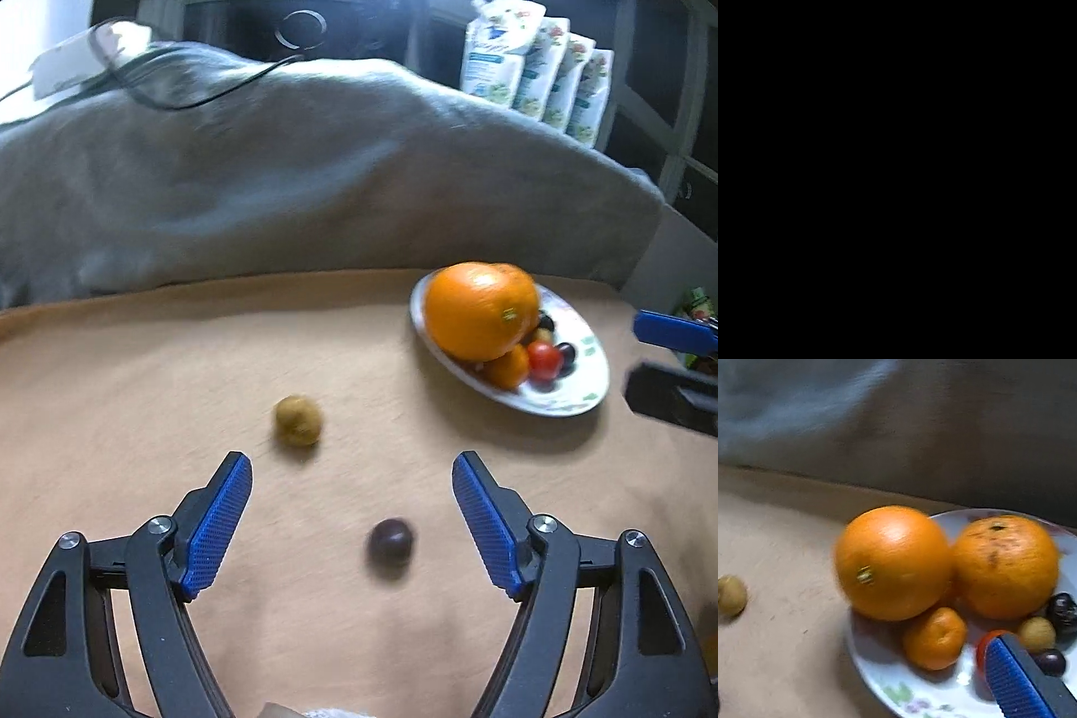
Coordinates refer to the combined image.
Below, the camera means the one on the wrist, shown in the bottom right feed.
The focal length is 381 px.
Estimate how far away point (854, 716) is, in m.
0.202
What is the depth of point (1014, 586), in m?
0.197
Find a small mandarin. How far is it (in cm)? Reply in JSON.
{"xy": [935, 637], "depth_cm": 20.0}
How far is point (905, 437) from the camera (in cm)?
27.1
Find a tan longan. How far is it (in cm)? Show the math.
Position in the image: (729, 594)
Edge pixels: (730, 575), (730, 620)
Apparent size = 620 - 575 = 45 px
Actual size ≈ 3.3 cm
Depth = focal length · actual size / apparent size = 381 · 3.3 / 45 = 27.9 cm
